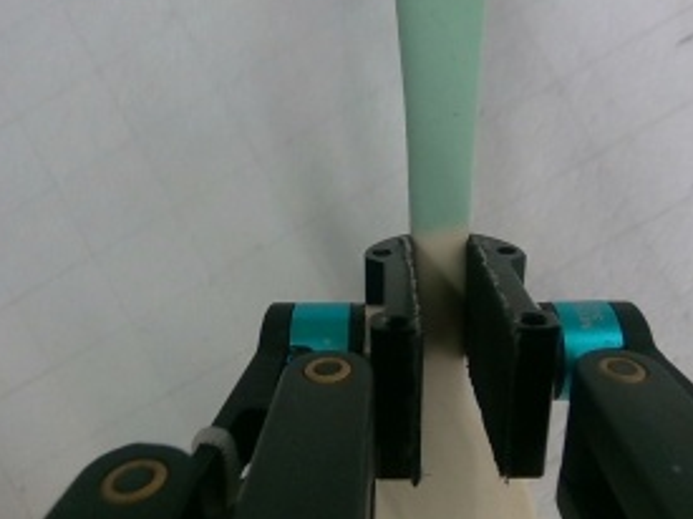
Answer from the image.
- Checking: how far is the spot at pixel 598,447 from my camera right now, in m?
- 0.061 metres.
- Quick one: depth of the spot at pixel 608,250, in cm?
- 12.7 centimetres from the camera.
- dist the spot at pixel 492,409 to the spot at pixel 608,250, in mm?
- It comes to 63 millimetres.
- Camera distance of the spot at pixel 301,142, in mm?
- About 134 millimetres from the camera.
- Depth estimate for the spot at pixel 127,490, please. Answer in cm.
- It's roughly 5.4 centimetres from the lens.
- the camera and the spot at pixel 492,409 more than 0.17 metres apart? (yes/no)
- No
